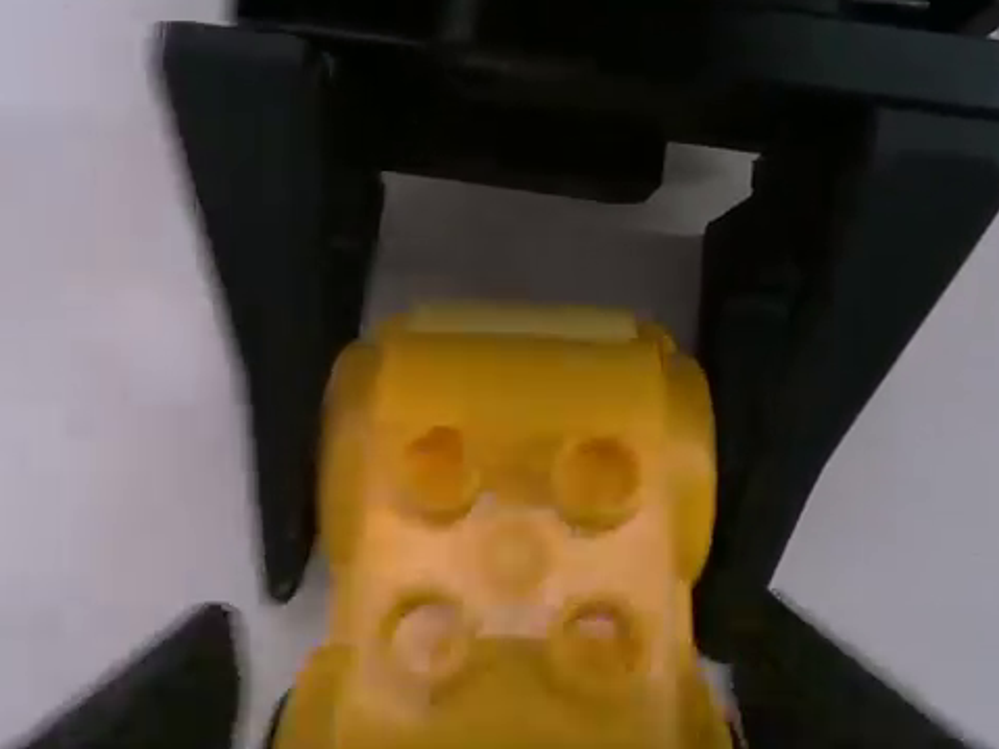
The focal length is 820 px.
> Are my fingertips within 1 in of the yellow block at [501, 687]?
Yes.
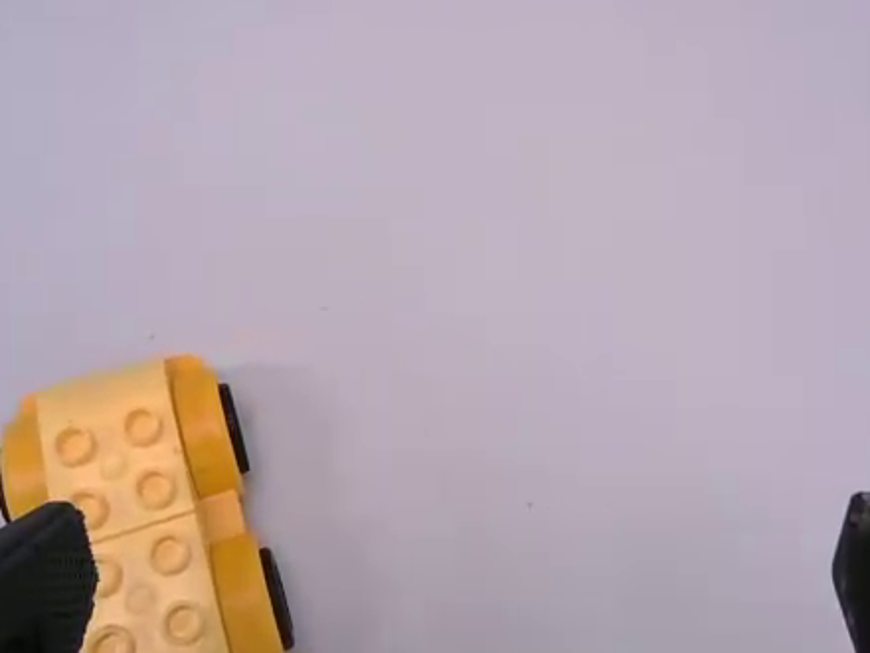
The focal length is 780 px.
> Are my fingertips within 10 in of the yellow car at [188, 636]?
Yes.
